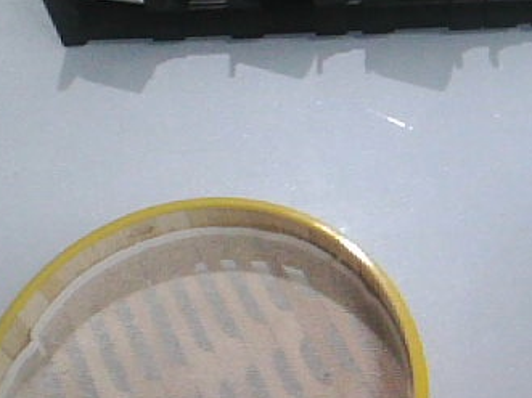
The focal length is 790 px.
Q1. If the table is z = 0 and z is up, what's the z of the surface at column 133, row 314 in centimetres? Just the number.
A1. 2.1

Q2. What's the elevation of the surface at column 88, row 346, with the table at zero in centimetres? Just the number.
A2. 2.1

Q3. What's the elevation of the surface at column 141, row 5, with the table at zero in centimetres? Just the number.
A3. 2.8

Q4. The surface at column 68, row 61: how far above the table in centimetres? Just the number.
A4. 0.0

